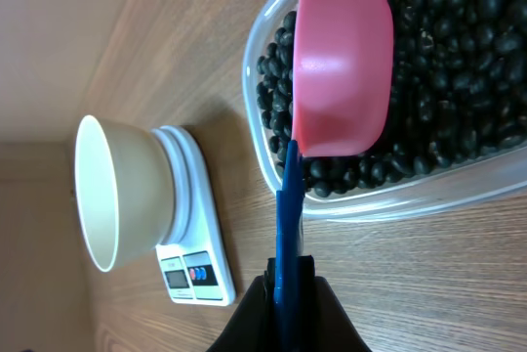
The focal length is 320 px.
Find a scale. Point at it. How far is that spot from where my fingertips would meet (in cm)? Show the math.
Where the fingertips would meet: pixel (291, 292), depth ~ 9.5 cm
Scale: pixel (190, 249), depth ~ 35.8 cm
Ahead = object depth - fingertip depth = 35.8 - 9.5 = 26.3 cm
Right of the fingertips ~ -11.5 cm
Down from the fingertips ~ 4.9 cm
Straight-line distance = sqrt(ahead**2 + right**2 + down**2) = sqrt(26.3**2 + (-11.5)**2 + 4.9**2) = 29.1 cm
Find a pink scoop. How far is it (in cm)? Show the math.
Position in the image: (344, 27)
Edge pixels: (293, 78), (390, 78)
Apparent span = 390 - 293 = 97 px
Physical span ~ 3.7 cm
Distance from the camera = focal length * physical span / apparent span = 320 * 3.7 / 97 = 12.2 cm
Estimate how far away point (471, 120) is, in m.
0.13
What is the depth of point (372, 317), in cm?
22.0
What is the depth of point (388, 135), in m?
0.15
